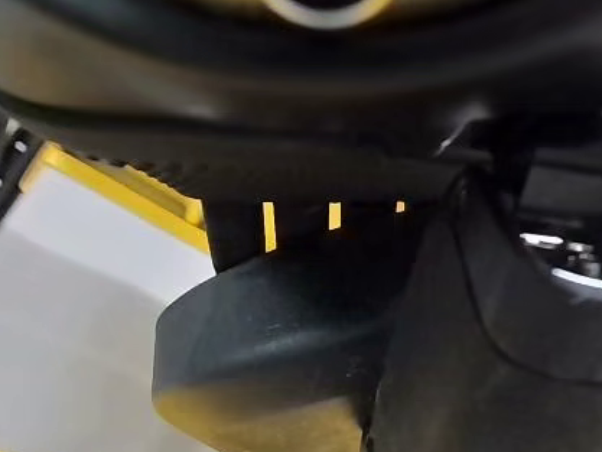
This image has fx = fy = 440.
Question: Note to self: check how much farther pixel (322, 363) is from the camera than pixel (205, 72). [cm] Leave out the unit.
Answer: 3.3

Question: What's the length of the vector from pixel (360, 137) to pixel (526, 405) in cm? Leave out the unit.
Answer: 4.6

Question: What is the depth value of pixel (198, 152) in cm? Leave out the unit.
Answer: 6.6

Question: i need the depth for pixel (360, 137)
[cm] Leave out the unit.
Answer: 6.3

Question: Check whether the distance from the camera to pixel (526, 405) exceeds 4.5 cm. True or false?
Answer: true

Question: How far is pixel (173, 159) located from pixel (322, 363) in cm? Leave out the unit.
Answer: 4.9

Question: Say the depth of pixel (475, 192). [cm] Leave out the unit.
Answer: 6.1

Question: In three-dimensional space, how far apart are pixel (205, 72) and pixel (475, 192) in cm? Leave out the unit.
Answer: 3.9

